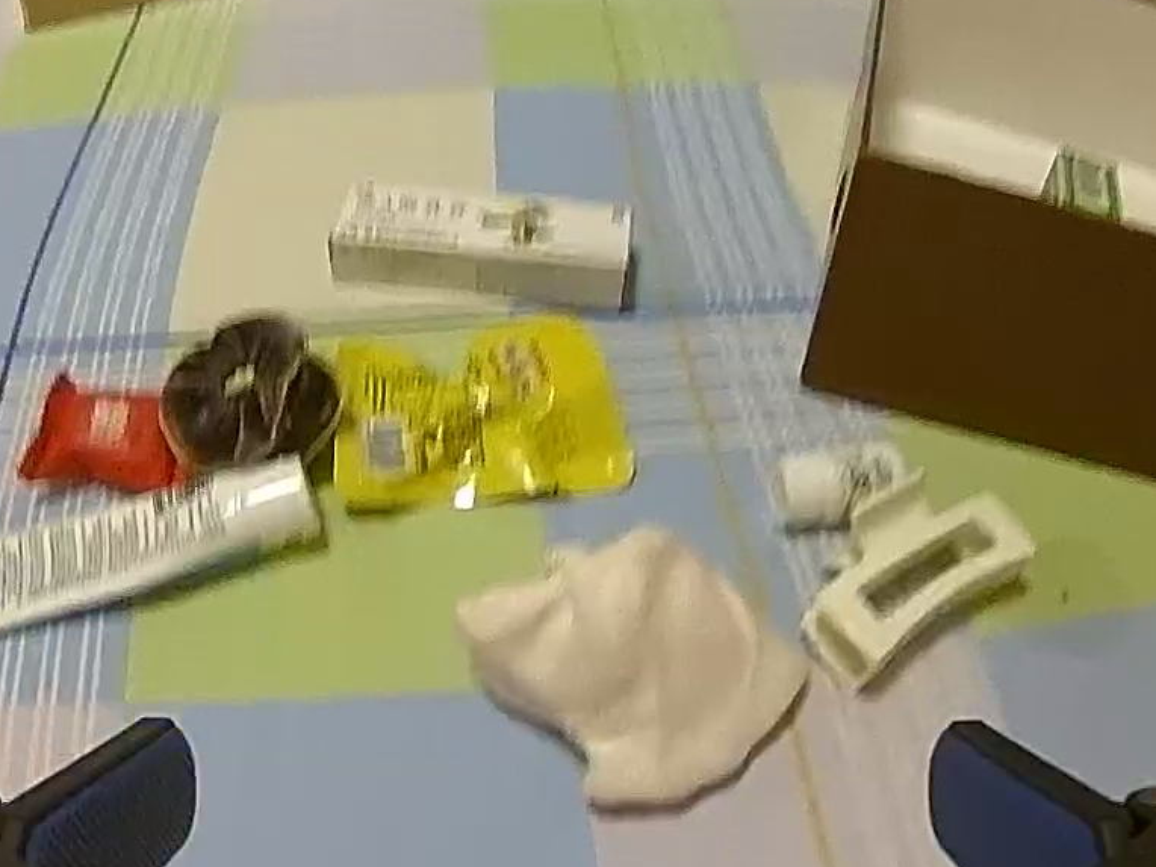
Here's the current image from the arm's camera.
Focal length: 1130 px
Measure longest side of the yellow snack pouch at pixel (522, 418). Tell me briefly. Probably 10.4 cm.
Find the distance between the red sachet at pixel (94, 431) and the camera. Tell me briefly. Estimated at 39.4 cm.
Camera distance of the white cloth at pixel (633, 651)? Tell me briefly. That's 31.7 cm.
